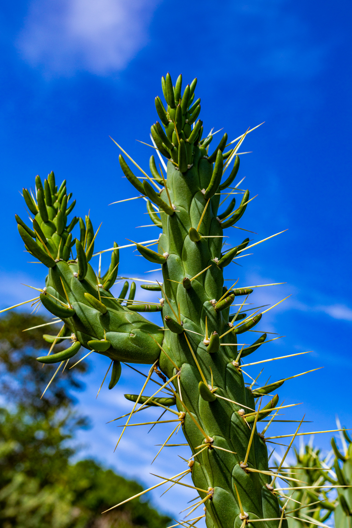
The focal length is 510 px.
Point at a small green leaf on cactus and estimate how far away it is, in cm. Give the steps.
Pixel: (61, 354)
Opposite edges: (39, 362), (80, 346)
Size in the image = sqrt((80 - 39)^2 + (362 - 346)^2) = 44 px
Real size: about 3.6 cm
Depth = focal length * real size / size in the image = 510 * 3.6 / 44 = 41.7 cm
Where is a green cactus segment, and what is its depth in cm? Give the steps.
Pixel: (84, 283)
Opposite edges: (27, 192), (138, 362)
Size in the image = sqrt((138 - 27)^2 + (362 - 192)^2) = 203 px
Real size: about 17.5 cm
Depth = focal length * real size / size in the image = 510 * 17.5 / 203 = 44.0 cm
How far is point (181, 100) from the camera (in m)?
0.480
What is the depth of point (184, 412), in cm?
40.2
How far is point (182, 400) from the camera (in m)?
0.406
